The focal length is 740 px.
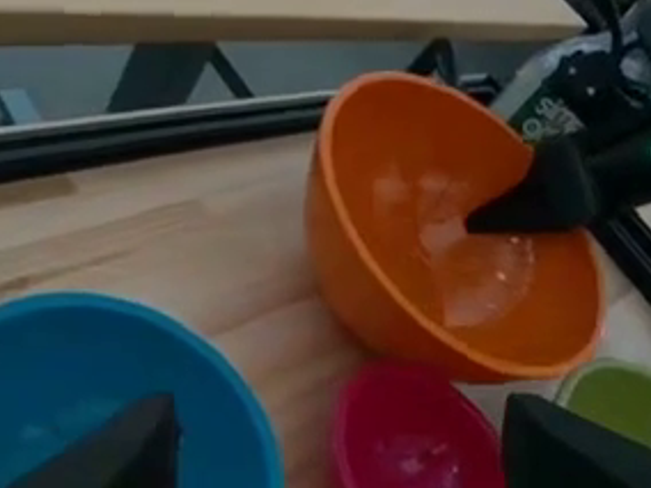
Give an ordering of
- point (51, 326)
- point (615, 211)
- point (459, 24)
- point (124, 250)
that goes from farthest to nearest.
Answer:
point (459, 24) → point (615, 211) → point (124, 250) → point (51, 326)

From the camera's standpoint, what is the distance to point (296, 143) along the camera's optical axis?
23.02 inches

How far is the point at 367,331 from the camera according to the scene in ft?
1.377

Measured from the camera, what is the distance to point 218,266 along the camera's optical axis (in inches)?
18.01

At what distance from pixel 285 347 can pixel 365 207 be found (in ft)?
0.422

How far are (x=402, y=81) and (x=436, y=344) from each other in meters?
0.208

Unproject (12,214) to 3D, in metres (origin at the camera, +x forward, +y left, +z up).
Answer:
(0.400, 0.172, 0.016)

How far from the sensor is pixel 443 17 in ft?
2.580

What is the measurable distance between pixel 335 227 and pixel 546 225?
18.1 centimetres

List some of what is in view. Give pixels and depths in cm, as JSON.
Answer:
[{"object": "blue bowl", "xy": [10, 402], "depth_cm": 30.4}]

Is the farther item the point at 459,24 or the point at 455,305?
the point at 459,24

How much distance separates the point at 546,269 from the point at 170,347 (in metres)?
0.292

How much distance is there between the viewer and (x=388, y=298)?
0.387 meters

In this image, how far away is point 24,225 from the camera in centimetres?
40.0

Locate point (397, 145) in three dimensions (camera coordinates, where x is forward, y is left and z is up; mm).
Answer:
(536, -50, 69)

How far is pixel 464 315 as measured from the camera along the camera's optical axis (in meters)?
0.514

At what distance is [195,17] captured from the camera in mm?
553

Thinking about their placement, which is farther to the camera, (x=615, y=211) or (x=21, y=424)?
(x=615, y=211)
